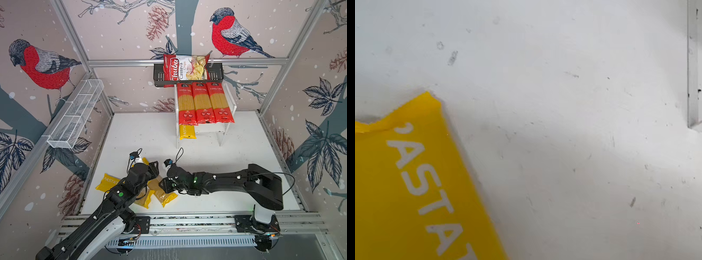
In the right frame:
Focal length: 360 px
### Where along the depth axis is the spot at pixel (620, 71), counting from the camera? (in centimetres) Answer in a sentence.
From the lens, the spot at pixel (620, 71) is about 30.9 cm away.

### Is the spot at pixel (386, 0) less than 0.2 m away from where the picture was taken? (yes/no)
no

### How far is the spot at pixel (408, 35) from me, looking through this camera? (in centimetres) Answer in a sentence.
The z-distance from the camera to the spot at pixel (408, 35) is 26.7 cm.

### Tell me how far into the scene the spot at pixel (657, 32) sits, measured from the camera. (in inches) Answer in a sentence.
The estimated depth of the spot at pixel (657, 32) from the camera is 13.5 in.

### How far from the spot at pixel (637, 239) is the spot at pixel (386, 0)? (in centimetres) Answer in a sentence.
Taking depth into account, the spot at pixel (386, 0) and the spot at pixel (637, 239) are 22.6 cm apart.

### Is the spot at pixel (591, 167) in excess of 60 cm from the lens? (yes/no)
no

